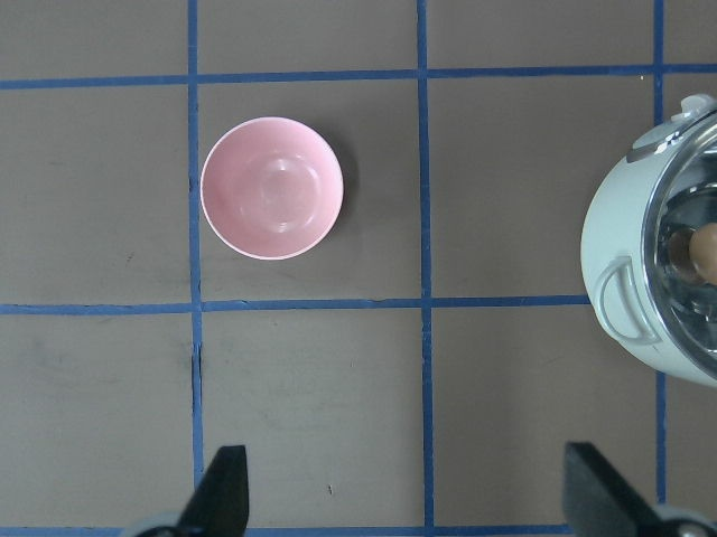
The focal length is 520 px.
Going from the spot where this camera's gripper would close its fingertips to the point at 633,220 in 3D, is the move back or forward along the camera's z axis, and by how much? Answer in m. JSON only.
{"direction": "forward", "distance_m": 0.258}

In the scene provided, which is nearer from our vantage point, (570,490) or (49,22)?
(570,490)

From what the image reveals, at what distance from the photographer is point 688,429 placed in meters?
0.533

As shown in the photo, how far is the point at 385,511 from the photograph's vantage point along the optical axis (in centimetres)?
54.0

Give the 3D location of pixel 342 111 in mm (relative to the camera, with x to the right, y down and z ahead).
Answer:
(-22, -163, 539)

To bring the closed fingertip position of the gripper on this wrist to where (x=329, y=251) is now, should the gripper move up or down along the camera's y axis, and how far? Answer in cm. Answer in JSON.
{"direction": "up", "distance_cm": 7.6}

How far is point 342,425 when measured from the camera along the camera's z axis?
1.772 feet

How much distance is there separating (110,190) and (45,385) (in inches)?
8.57

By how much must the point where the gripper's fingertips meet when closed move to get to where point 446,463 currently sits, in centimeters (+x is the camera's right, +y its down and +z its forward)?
(7.4, 14.6, 37.8)

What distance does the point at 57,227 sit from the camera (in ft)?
1.789

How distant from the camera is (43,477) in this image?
0.547 meters

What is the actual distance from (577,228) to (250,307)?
1.144 feet

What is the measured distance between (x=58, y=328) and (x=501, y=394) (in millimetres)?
469

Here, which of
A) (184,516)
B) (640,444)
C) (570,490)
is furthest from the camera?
(640,444)

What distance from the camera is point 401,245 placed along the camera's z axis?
1.766 ft

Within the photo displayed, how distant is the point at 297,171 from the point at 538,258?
0.866 ft

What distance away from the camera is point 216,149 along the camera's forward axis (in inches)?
19.14

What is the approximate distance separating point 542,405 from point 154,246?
17.22 inches

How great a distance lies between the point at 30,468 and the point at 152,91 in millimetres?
420

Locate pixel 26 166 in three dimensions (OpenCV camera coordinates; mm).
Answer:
(-356, -107, 546)

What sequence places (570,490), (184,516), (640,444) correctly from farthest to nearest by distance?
(640,444)
(570,490)
(184,516)

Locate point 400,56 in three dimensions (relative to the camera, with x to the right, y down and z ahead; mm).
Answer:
(38, -219, 537)

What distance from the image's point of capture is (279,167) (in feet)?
1.745

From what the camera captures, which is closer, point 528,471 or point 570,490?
point 570,490

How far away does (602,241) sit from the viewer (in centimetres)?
46.9

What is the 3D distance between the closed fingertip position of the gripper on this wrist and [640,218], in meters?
0.338

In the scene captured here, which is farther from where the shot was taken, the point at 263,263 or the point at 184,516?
the point at 263,263
